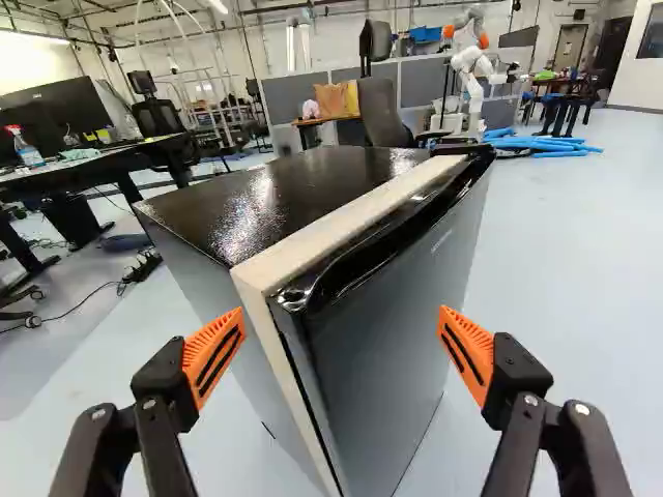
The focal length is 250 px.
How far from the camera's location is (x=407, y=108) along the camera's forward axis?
11.299ft

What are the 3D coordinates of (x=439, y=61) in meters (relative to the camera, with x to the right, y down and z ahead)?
(1.288, -2.618, 3.214)

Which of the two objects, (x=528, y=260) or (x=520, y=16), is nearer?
(x=528, y=260)

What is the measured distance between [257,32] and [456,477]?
867.5cm

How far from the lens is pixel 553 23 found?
6.454 metres

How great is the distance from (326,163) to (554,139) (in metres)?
3.973

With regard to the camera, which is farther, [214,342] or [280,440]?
[280,440]

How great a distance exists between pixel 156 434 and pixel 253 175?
0.415 m

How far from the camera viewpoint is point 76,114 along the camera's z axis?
1362mm

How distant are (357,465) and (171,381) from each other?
0.343 metres

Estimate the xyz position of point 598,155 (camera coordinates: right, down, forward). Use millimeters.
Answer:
(3124, -1268, 2922)

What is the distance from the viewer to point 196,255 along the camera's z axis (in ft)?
0.809

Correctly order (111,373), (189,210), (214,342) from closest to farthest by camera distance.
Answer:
(214,342) → (189,210) → (111,373)

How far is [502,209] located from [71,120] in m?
2.959

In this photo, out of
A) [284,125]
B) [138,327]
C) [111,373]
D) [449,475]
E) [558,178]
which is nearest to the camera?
[449,475]

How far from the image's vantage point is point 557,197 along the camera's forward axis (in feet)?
6.850

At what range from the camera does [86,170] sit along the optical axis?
3.645ft

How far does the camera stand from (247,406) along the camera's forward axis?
2.899ft

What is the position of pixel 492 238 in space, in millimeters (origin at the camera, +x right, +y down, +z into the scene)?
(1011, -140, 1655)

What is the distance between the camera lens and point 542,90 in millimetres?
5060

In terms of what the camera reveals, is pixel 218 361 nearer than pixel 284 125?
Yes

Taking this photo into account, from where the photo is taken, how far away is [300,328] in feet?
0.550

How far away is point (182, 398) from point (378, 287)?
15.9 cm
